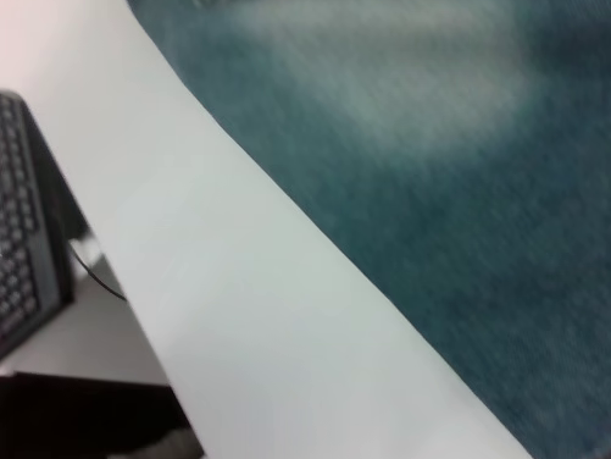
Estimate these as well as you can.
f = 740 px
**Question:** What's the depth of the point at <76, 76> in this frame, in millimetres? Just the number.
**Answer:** 413

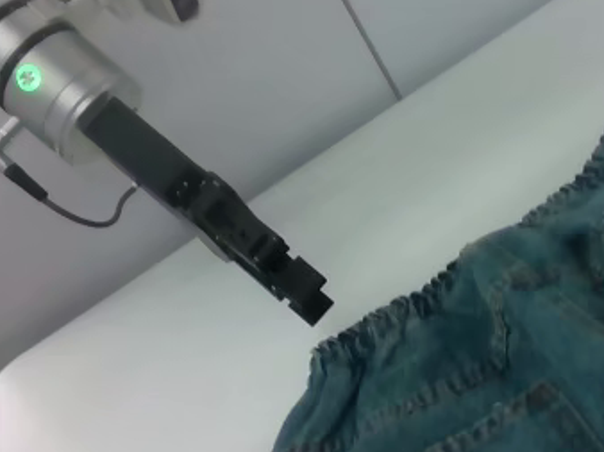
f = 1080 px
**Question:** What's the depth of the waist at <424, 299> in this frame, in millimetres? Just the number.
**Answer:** 550

